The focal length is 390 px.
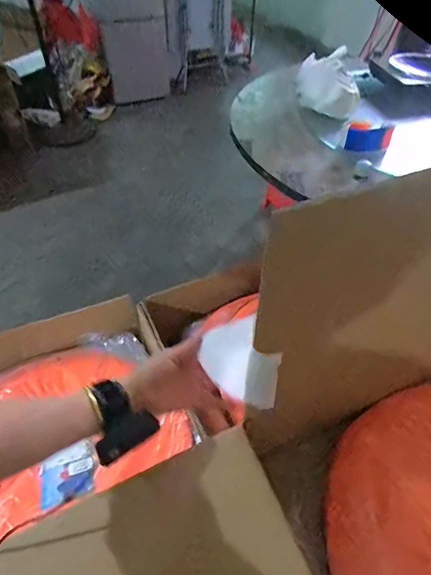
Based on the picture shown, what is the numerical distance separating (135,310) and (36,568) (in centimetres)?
73.0

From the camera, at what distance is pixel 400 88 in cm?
159.7

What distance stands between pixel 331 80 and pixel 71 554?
1.541 meters

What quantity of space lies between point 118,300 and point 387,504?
817mm

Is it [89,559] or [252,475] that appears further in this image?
[89,559]

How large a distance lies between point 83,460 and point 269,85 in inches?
64.52

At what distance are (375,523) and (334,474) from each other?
79 mm

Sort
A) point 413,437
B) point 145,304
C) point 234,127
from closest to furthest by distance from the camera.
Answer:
1. point 413,437
2. point 145,304
3. point 234,127

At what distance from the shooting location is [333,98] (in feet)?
4.653

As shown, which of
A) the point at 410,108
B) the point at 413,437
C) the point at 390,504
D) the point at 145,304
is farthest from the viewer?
the point at 410,108

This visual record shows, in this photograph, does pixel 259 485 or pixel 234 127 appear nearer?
pixel 259 485

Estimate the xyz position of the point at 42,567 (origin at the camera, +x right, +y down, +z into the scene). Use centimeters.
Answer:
(-21.7, 35.1, 49.0)

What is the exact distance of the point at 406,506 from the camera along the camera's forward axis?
0.555 metres

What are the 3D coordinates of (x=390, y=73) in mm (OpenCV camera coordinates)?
(710, -870, 1586)

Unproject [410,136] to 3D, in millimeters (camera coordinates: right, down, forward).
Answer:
(813, -628, 1627)

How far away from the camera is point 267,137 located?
1.365 m

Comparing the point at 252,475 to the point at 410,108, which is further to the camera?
the point at 410,108

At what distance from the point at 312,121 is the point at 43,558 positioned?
4.808 ft

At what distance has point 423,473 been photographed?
581 mm

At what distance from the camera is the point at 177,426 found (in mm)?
896

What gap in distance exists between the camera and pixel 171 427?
2.884 ft

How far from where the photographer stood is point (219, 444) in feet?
1.521

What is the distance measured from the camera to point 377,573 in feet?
1.659
